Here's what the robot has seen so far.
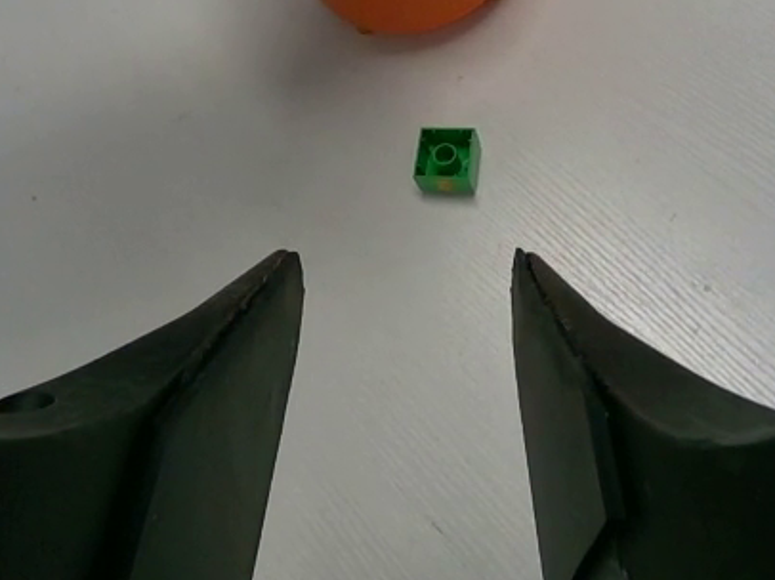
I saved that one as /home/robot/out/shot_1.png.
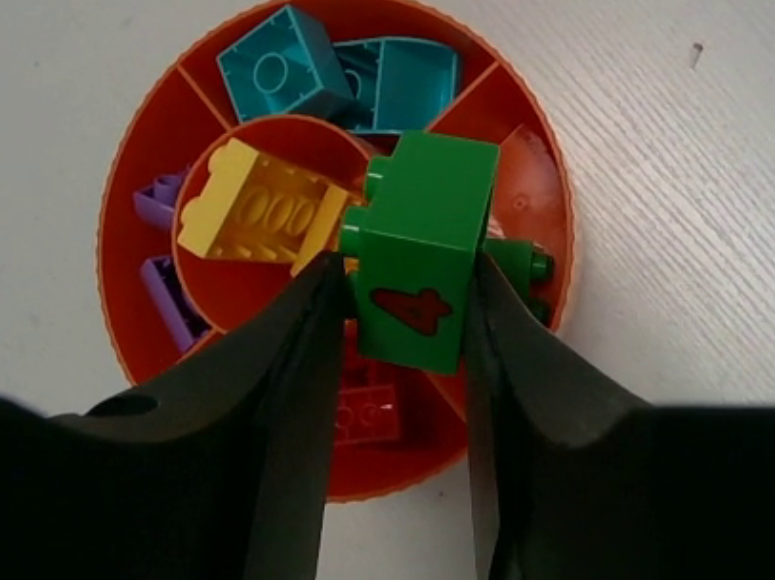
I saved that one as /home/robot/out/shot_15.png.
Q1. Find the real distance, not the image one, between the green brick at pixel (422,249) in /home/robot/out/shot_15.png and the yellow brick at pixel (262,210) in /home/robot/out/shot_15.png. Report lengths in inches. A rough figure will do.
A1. ~4in.

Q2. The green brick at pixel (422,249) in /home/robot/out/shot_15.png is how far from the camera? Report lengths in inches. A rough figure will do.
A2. ~5in.

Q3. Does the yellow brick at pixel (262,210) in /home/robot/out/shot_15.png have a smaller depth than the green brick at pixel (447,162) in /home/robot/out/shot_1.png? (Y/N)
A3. Y.

